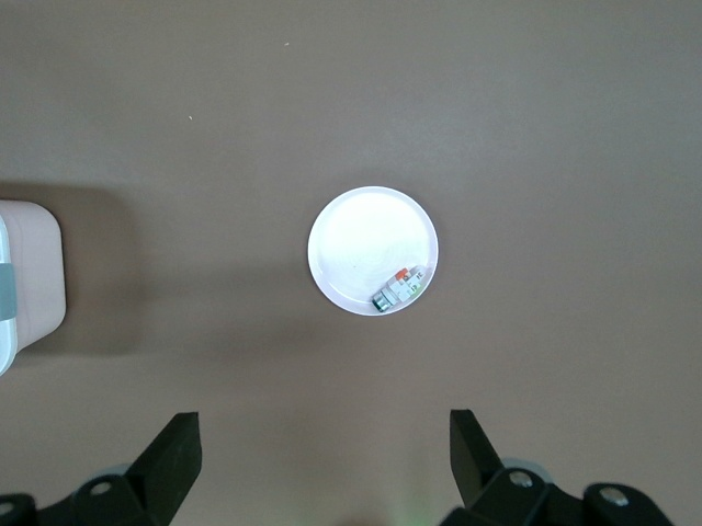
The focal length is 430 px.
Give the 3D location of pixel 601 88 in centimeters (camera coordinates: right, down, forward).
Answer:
(34.2, -24.3, 57.8)

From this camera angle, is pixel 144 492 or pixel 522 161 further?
pixel 522 161

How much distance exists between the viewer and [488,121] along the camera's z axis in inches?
23.11

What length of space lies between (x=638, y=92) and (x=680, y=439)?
20.84 inches

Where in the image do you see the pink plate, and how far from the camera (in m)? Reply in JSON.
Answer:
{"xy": [373, 251], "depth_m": 0.612}

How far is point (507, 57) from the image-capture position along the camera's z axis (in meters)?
0.574

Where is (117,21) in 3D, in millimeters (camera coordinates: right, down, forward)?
(-320, -331, 571)

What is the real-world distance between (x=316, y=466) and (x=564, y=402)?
39.8 centimetres

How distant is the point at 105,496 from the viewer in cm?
10.0

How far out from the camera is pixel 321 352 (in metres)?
0.639

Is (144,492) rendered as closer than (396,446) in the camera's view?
Yes

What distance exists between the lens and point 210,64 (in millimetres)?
579

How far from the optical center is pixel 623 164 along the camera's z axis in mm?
594

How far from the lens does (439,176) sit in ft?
1.966

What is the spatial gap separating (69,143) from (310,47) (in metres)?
0.366

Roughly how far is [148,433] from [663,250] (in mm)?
825

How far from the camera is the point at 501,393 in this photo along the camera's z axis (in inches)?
25.46

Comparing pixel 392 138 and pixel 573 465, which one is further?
pixel 573 465
